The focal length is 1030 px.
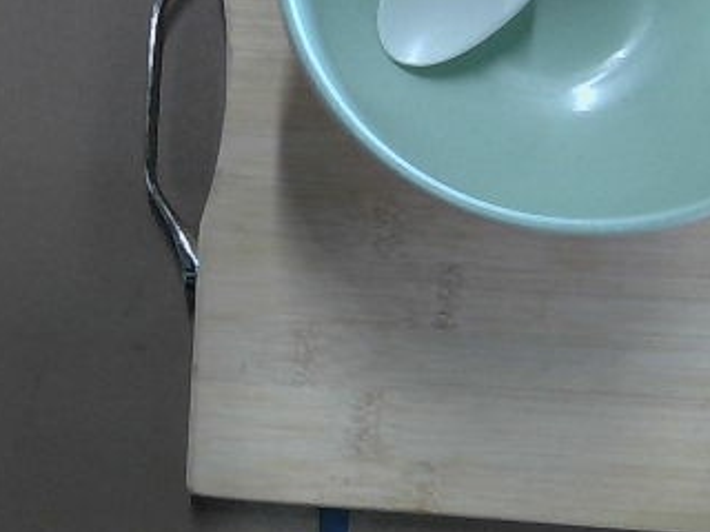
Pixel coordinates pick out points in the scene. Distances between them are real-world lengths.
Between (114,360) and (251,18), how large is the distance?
0.362ft

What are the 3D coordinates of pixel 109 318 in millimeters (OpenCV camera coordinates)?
(-75, 16, 308)

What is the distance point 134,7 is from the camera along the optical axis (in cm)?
30.5

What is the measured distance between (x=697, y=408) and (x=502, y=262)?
2.69 inches

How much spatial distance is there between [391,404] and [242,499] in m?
0.051

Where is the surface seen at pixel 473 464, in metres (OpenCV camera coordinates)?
(0.034, 0.057, 0.300)

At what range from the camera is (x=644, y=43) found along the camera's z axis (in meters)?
0.274

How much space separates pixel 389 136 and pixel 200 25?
9.9 centimetres

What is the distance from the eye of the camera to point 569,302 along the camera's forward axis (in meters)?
0.300

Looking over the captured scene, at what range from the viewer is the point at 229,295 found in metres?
0.297

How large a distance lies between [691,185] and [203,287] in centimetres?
13.6

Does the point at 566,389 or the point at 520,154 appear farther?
the point at 566,389

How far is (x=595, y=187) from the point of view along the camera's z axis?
0.243m

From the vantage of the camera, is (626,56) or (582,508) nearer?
(626,56)

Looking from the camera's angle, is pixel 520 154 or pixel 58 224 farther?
pixel 58 224

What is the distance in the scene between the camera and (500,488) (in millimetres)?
301

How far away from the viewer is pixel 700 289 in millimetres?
301

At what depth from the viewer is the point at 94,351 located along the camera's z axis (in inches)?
12.12

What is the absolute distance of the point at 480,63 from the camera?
0.907 ft

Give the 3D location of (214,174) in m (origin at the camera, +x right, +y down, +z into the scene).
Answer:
(-0.042, -0.028, 0.307)

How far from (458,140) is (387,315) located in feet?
0.206
